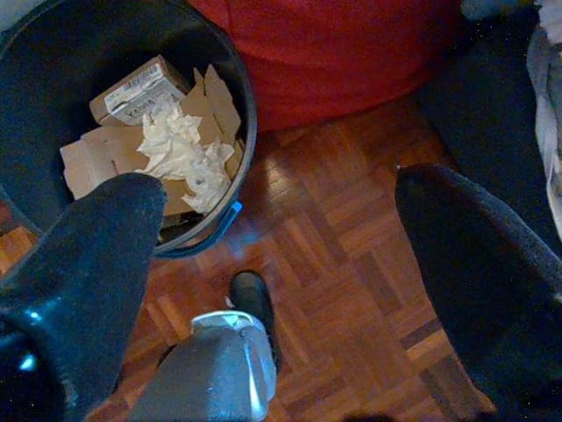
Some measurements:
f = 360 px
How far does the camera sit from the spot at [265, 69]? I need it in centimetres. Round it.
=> 40 cm
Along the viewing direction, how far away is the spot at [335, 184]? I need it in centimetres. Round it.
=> 64 cm
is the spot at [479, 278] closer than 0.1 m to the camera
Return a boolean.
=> True
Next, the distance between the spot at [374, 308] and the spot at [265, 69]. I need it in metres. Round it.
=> 0.46 m
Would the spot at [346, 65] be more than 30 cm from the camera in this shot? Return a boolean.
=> True
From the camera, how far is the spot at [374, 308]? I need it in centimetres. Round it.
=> 64 cm
